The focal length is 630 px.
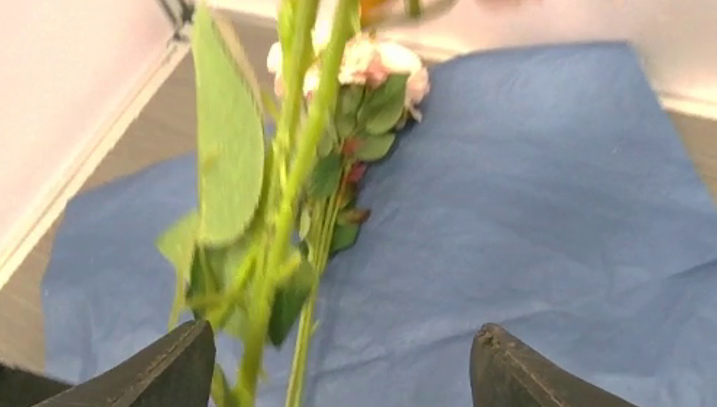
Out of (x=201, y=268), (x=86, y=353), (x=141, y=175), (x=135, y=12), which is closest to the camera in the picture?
(x=201, y=268)

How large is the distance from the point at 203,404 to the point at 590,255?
38.7 centimetres

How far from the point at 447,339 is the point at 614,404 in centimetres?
37.3

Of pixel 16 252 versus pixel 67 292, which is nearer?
pixel 67 292

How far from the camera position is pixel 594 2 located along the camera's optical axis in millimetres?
515

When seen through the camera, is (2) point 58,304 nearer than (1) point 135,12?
Yes

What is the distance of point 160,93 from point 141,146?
7.3 cm

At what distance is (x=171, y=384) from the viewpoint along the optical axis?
0.370 feet

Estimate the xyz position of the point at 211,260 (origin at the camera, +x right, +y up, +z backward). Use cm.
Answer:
(-3.7, -1.4, -15.6)

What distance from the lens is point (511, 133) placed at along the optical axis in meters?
0.54

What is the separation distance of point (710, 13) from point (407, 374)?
344 mm

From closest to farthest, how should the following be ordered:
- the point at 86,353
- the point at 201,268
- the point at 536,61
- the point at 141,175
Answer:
the point at 201,268 < the point at 86,353 < the point at 536,61 < the point at 141,175

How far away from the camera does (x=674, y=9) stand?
484 mm

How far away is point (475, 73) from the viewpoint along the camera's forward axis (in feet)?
1.92

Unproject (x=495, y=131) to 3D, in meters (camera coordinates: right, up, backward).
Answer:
(0.118, 0.061, -0.550)

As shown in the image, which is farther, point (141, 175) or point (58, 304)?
point (141, 175)

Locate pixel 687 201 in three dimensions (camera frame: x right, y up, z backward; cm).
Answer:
(24.3, 0.1, -46.7)

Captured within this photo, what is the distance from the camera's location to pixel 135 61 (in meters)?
0.79

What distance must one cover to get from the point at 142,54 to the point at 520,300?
568 millimetres

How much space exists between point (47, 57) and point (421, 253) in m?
0.47

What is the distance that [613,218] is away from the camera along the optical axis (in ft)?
1.57

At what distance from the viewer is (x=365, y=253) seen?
1.699ft

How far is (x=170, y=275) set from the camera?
0.54 meters
